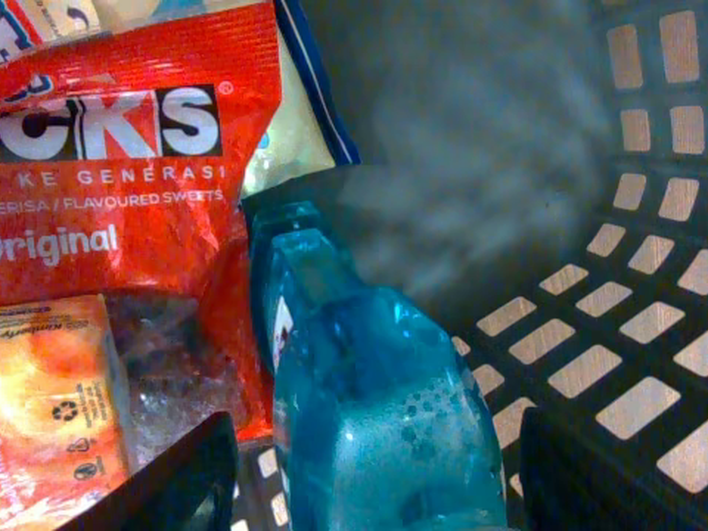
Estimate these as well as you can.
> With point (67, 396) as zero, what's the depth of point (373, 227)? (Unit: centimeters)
9.3 cm
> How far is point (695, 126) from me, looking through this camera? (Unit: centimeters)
18.0 cm
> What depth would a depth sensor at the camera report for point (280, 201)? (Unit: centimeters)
18.2 cm
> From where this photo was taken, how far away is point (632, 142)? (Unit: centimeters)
20.8 cm
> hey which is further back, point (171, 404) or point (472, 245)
point (472, 245)
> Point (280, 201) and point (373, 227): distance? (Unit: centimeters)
4.1 cm
